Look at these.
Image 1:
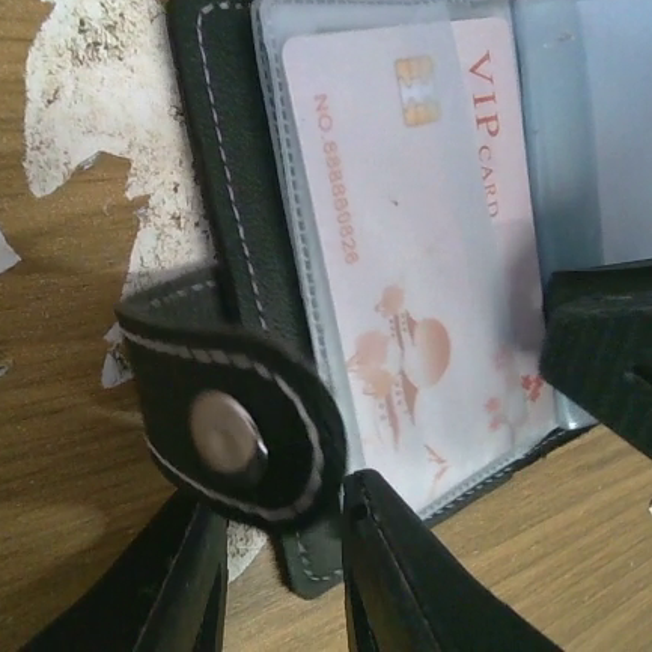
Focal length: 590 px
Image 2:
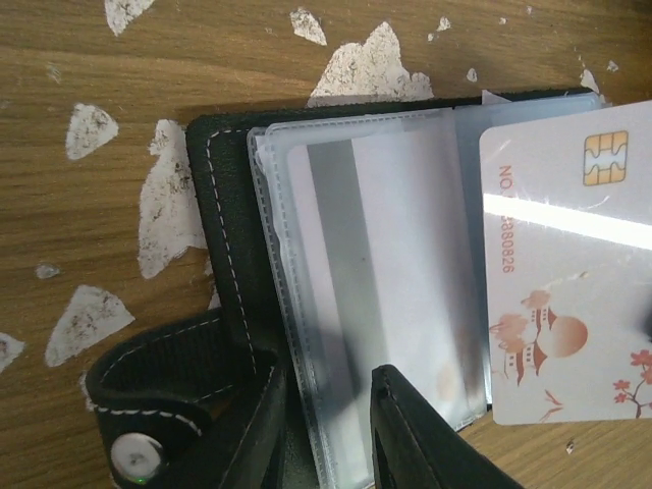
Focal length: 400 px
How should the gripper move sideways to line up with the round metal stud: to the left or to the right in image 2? left
